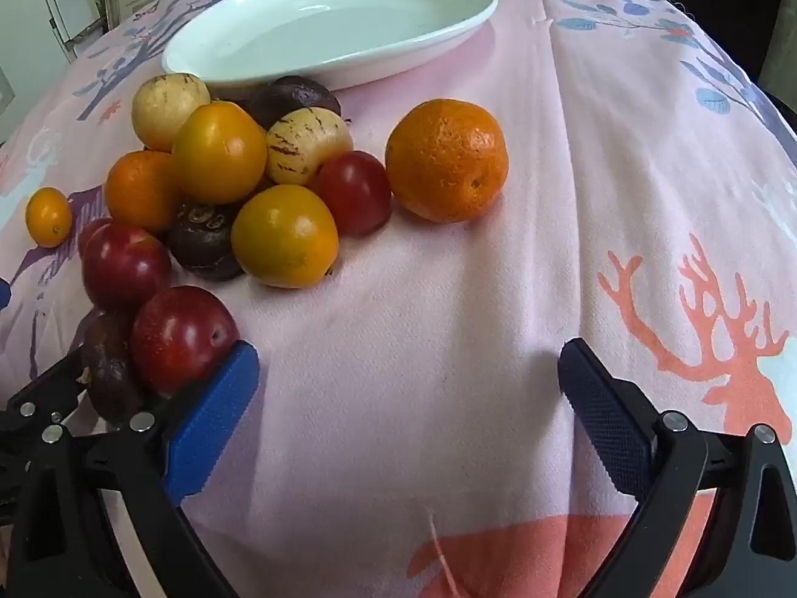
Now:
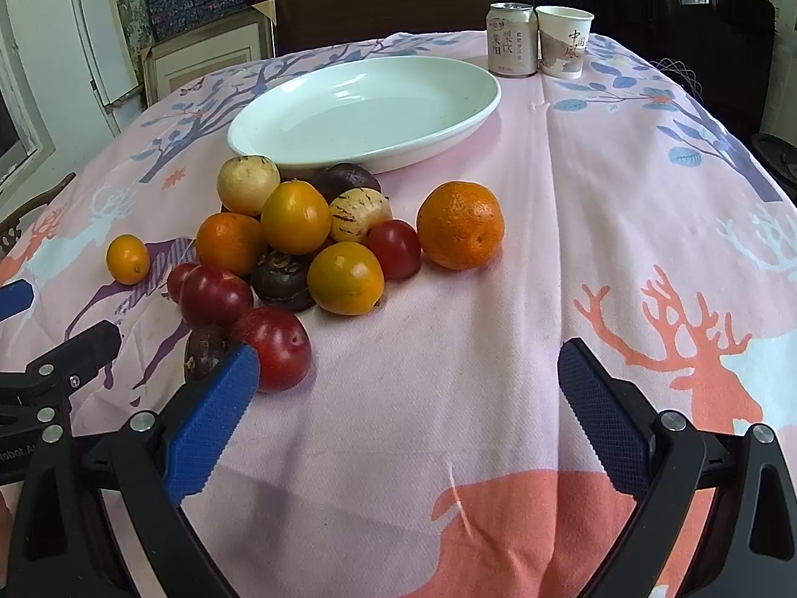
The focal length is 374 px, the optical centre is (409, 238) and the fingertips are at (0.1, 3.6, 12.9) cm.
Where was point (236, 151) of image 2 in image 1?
[166, 72]
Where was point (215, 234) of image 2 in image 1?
[124, 181]
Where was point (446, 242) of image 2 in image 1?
[428, 188]
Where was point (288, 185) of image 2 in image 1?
[208, 108]
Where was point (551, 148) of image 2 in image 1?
[558, 68]
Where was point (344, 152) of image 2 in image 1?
[299, 66]
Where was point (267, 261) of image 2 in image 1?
[187, 213]
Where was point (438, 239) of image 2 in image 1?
[416, 182]
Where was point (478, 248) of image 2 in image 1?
[473, 196]
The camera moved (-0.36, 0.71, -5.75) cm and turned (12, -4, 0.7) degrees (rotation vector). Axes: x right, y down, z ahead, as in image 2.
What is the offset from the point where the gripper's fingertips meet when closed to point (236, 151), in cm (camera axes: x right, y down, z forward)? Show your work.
Same point in image 1: (166, 72)
Lens distortion: too large to triangulate
Depth by eye ≈ 26.9 cm
Right of the camera ≈ -13.8 cm
Down from the camera ≈ -6.9 cm
From the fingertips = (right, down, depth) - fingertips = (-13.8, -6.9, 26.9) - (0.1, 3.6, 12.9) = (-13.9, -10.5, 14.0) cm
Between the fingers? no
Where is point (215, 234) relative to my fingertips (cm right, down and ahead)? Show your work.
Same point in image 1: (124, 181)
Lens distortion: too large to triangulate
Depth by eye ≈ 19.2 cm
Right of the camera ≈ -11.1 cm
Down from the camera ≈ -0.2 cm
From the fingertips = (right, down, depth) - fingertips = (-11.1, -0.2, 19.2) - (0.1, 3.6, 12.9) = (-11.2, -3.8, 6.3) cm
Between the fingers? no
